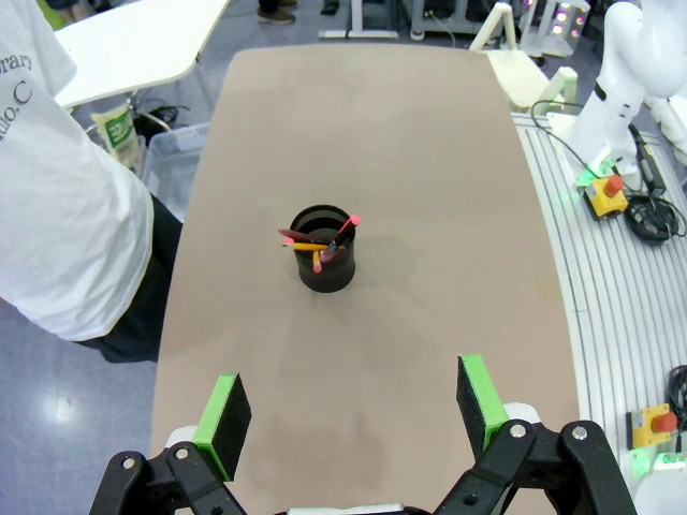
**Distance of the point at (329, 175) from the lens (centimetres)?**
64.2 centimeters

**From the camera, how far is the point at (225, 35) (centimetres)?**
240.3 centimeters

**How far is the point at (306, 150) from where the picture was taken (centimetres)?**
66.6 centimeters

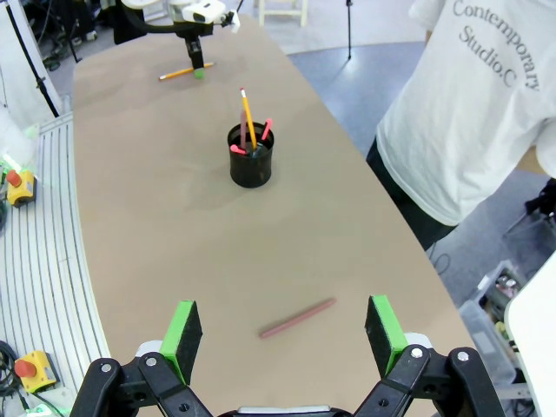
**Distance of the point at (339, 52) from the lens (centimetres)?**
235.6 centimeters

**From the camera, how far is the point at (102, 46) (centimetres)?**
218.2 centimeters

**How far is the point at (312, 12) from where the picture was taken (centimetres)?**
264.7 centimeters

